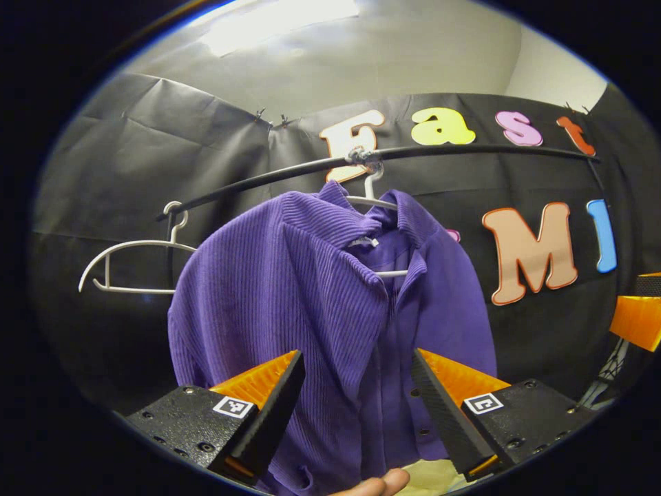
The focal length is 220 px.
Camera distance of pixel (351, 155)? Answer in inches. Answer in a sentence.
Seen from the camera, pixel (351, 155) lies at a depth of 10.5 inches.
Camera distance of pixel (444, 301)? Answer in inches. Answer in a sentence.
Seen from the camera, pixel (444, 301) lies at a depth of 9.5 inches.
Camera distance of pixel (498, 308)? Answer in inches. Answer in a sentence.
Seen from the camera, pixel (498, 308) lies at a depth of 17.9 inches.
